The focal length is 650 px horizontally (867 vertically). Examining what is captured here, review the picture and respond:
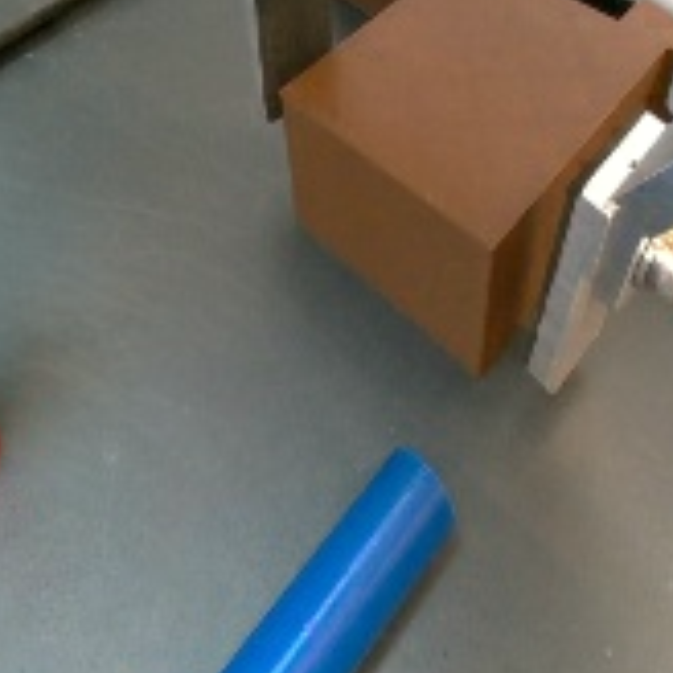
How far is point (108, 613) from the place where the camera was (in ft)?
0.396

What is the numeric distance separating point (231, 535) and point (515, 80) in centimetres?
9.6

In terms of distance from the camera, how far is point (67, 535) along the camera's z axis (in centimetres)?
13.0

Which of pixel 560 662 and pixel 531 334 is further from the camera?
pixel 531 334

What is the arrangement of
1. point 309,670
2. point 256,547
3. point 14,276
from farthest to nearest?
point 14,276 > point 256,547 > point 309,670

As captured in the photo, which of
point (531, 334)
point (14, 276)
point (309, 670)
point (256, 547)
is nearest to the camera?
point (309, 670)

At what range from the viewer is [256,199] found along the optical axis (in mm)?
176

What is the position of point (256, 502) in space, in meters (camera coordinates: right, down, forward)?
(-0.016, 0.025, 0.130)

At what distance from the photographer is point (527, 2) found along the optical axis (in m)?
0.160

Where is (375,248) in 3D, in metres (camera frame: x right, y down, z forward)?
(0.009, -0.015, 0.147)

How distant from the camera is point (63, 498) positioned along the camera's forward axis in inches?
5.27

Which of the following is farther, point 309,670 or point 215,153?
point 215,153

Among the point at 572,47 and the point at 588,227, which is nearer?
the point at 588,227

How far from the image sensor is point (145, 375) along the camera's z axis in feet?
0.486

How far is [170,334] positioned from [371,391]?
49mm

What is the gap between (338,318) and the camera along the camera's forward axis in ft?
0.501

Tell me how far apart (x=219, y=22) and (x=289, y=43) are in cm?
6.6

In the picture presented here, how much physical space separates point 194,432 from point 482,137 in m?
0.077

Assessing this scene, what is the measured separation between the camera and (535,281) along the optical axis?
14.2 centimetres

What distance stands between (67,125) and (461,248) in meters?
0.134

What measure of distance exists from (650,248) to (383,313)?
0.060 m

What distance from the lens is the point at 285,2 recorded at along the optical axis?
0.163m

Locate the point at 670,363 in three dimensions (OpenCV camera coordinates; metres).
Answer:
(0.074, 0.004, 0.139)
